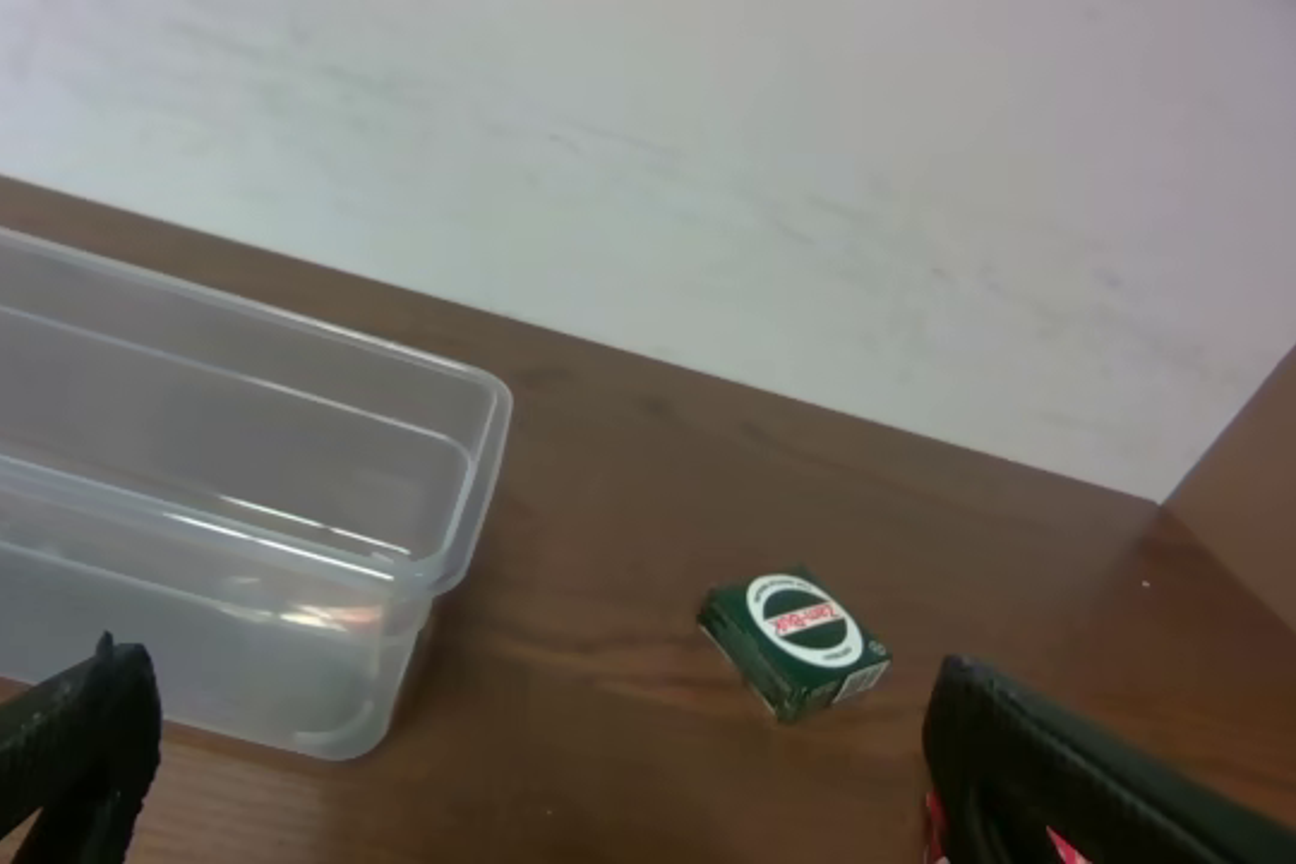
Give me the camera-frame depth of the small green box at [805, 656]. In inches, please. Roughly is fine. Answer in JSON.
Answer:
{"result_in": 13}
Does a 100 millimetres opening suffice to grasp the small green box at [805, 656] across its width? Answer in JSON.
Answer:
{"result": true}
